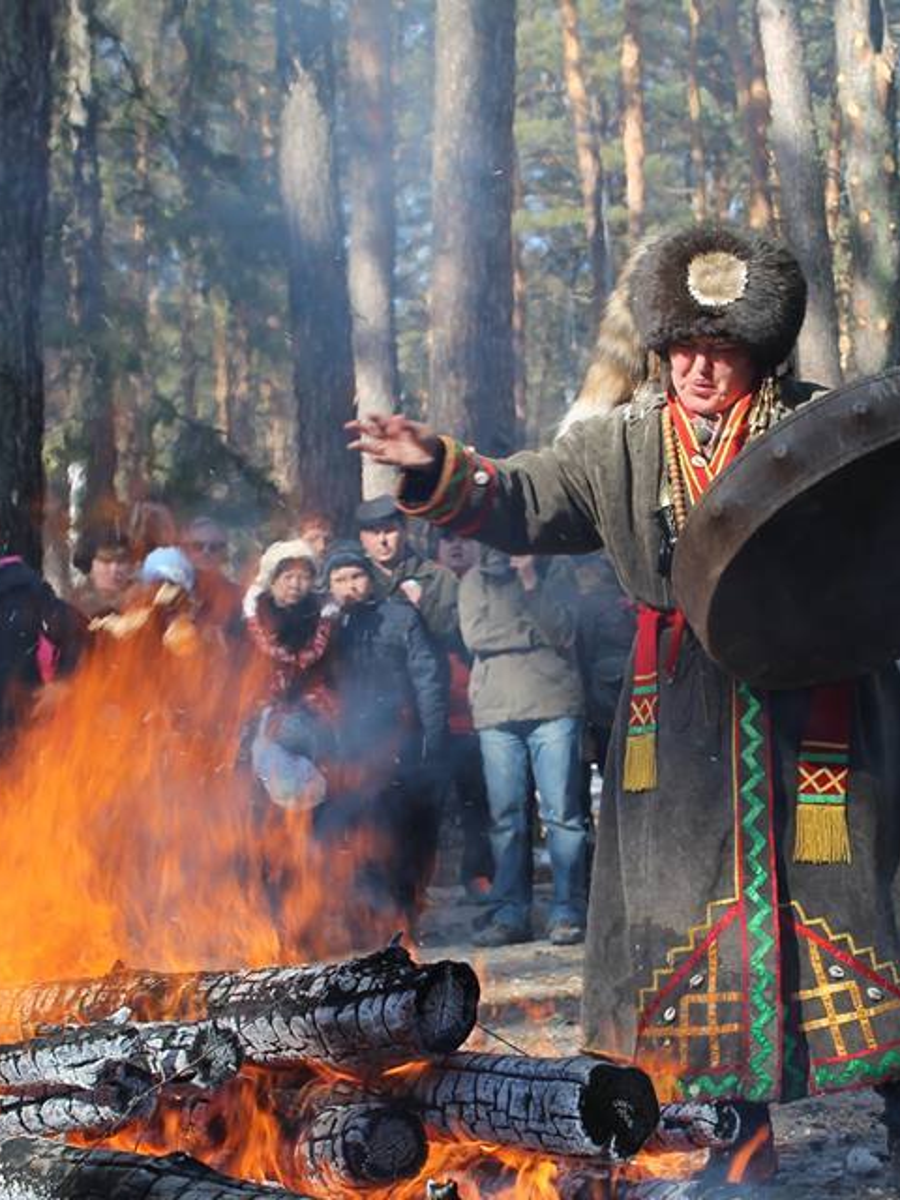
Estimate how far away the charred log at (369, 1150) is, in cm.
410.2
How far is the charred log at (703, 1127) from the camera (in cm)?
432.4
